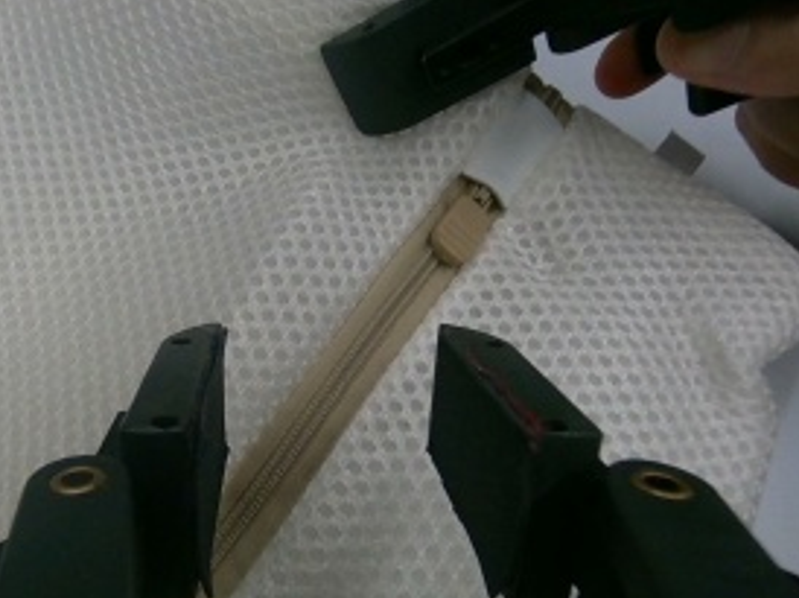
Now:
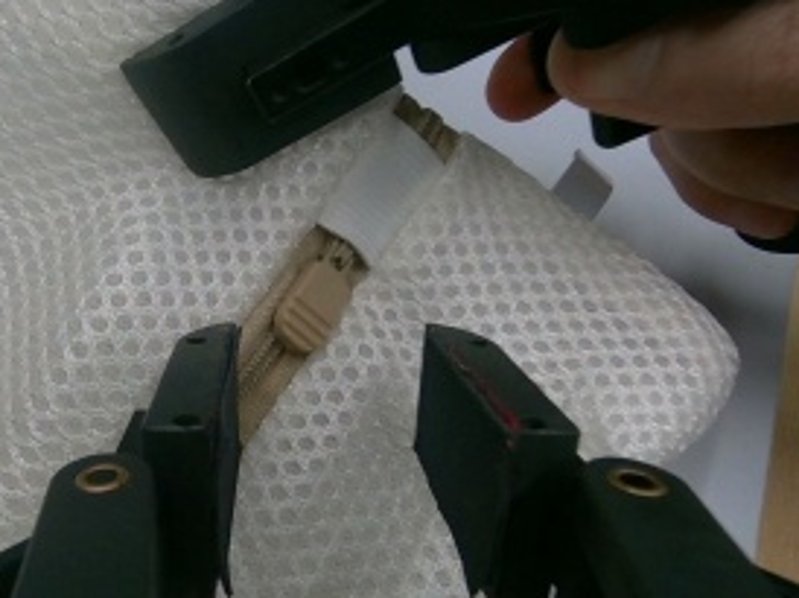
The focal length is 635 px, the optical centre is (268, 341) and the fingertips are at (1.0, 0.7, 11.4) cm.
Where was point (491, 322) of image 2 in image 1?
[613, 245]
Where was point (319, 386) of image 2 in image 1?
[459, 305]
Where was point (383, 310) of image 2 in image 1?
[518, 239]
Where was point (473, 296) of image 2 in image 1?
[596, 225]
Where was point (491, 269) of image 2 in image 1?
[609, 206]
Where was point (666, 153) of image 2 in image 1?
[749, 126]
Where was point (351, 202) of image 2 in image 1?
[489, 155]
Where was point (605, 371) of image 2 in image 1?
[712, 289]
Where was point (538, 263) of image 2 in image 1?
[648, 203]
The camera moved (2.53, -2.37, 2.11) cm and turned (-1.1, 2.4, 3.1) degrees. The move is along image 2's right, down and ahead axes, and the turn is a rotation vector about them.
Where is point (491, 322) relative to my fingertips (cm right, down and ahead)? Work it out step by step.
Same point in image 1: (613, 245)
Lens distortion: small
With the camera's turn undone = (613, 245) rotated by (1.1, -2.4, -3.1) degrees = (575, 217)
Disparity in y = 217 - 322 = -105 px
Pixels from centre = 217 - 341 = -124 px
Depth = (focal length · move down - pixels from centre · move ahead) / disparity = (635 · (-2.37) - (-124) · 2.11) / (-105) = (-1504.95 - (-261.64)) / (-105) = -1243.31 / (-105) = 11.8 cm
Right of the camera = (x - centre x) · depth / focal length = (491 - 268) · 11.8 / 635 = 4.1 cm
Down from the camera = (y - centre y) · depth / focal length = (322 - 341) · 11.8 / 635 = -0.4 cm
Offset = (right, down, depth) - fingertips = (4.1, -0.4, 11.8) - (1.0, 0.7, 11.4) = (3.1, -1.1, 0.4) cm
If I closed now, would that point be between the fingertips? maybe
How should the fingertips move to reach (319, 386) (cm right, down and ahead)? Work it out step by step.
Same point in image 1: (459, 305)
Lens distortion: small
With the camera's turn undone = (459, 305) rotated by (1.1, -2.4, -3.1) degrees = (428, 284)
Disparity in x = 428 - 319 = 109 px
Pixels from centre = 428 - 268 = 160 px
Depth = (focal length · move right - pixels from centre · move ahead) / disparity = (635 · 2.53 - 160 · 2.11) / 109 = (1606.55 - 337.6) / 109 = 1268.95 / 109 = 11.6 cm
Right of the camera = (x - centre x) · depth / focal length = (319 - 268) · 11.6 / 635 = 0.9 cm
Down from the camera = (y - centre y) · depth / focal length = (386 - 341) · 11.6 / 635 = 0.8 cm
Offset = (right, down, depth) - fingertips = (0.9, 0.8, 11.6) - (1.0, 0.7, 11.4) = (-0.1, 0.1, 0.2) cm
If I closed now, would that point be between the fingertips? yes
